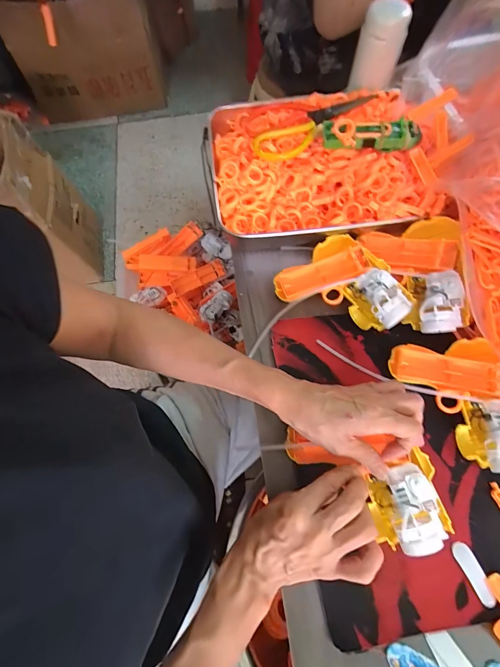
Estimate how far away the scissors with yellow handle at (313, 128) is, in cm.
42.2
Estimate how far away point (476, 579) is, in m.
0.300
